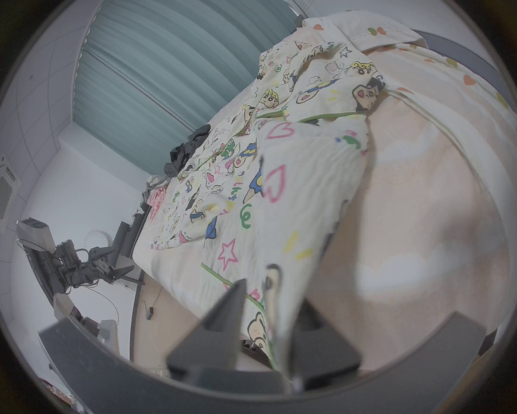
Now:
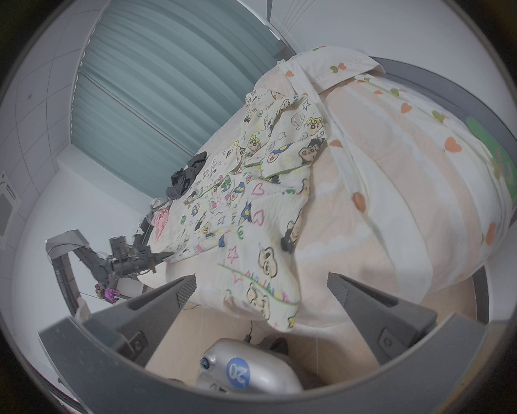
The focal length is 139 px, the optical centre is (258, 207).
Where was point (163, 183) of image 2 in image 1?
[163, 160]
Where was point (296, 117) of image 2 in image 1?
[331, 66]
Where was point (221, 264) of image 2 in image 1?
[207, 267]
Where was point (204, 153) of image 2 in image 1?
[208, 126]
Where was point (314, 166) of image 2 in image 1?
[371, 119]
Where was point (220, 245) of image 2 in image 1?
[209, 235]
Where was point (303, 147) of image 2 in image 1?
[359, 85]
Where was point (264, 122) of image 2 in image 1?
[284, 77]
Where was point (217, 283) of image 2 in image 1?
[200, 297]
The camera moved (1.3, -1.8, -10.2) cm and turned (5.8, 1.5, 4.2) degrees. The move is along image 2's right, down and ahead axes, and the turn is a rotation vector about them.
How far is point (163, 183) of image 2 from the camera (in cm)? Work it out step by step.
In image 1: (163, 160)
Lens distortion: too large to triangulate
Depth by eye ≈ 215.7 cm
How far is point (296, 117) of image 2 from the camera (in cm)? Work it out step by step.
In image 1: (331, 66)
Lens distortion: too large to triangulate
Depth by eye ≈ 26.8 cm
